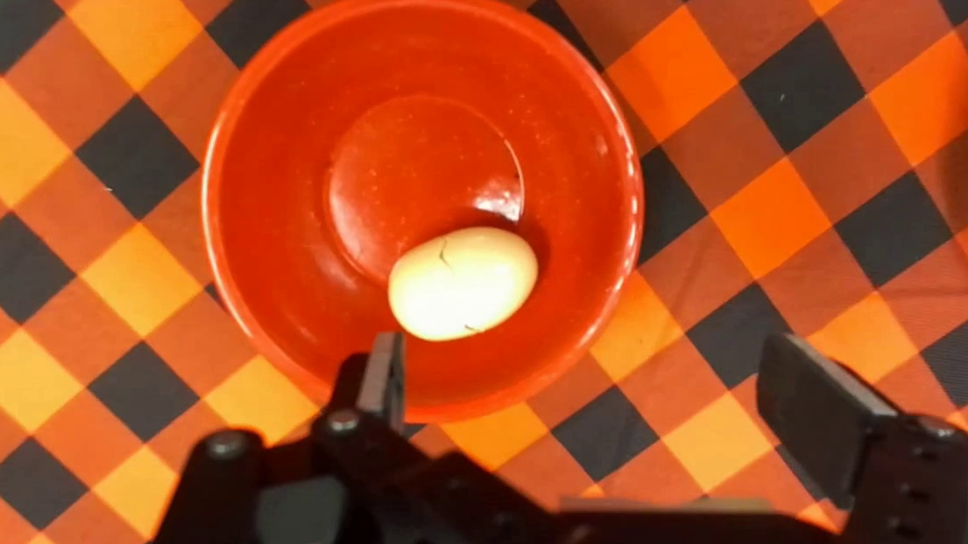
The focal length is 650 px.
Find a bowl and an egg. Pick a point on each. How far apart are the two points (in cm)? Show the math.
Bowl: at (421, 54), depth ≈ 25.4 cm
Egg: at (462, 284), depth ≈ 26.1 cm
Difference across the image ≈ 9.2 cm
Depth difference = 26.1 − 25.4 = 0.7 cm
Distance = √(difference across the image² + depth difference²) = √(9.2² + 0.7²) = 9.2 cm
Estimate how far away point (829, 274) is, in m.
0.301
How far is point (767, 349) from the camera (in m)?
0.157
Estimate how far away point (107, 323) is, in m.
0.312
